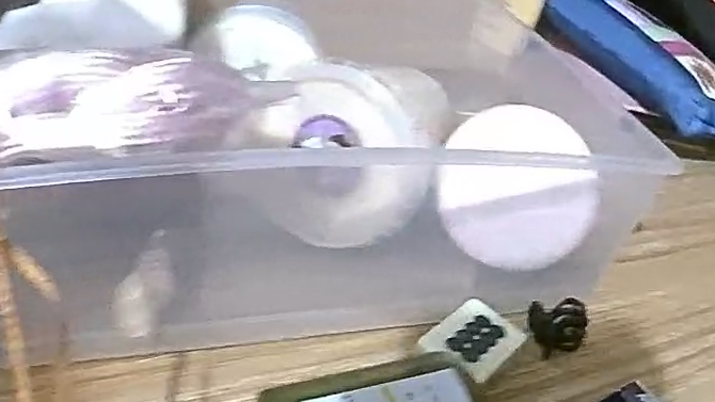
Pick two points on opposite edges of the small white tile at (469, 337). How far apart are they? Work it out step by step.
Actual size ≈ 2.6 cm
Edges: (442, 319), (507, 363)
Apparent size = √((507 - 442)² + (363 - 319)²) = 78 px
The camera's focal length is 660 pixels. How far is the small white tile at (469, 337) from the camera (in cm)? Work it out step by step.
Depth = focal length · actual size / apparent size = 660 · 2.6 / 78 = 22.0 cm
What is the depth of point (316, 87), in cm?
21.5
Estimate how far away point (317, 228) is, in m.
0.18
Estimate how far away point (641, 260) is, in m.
0.29
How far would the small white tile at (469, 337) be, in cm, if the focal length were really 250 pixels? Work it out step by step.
Depth = focal length · actual size / apparent size = 250 · 2.6 / 78 = 8.3 cm
